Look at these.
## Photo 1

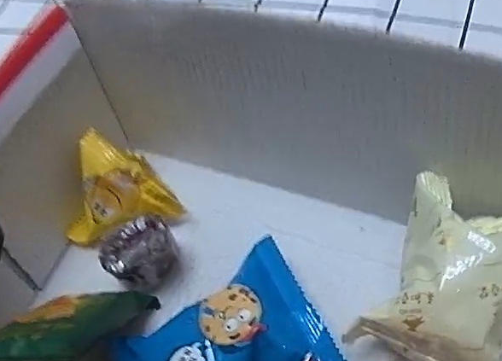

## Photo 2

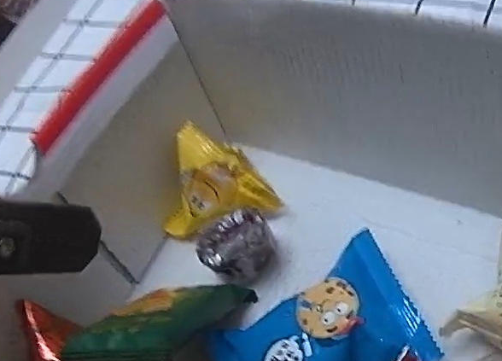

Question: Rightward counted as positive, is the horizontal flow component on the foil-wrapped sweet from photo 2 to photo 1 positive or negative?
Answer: negative

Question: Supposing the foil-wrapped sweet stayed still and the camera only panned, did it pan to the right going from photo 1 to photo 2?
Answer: no

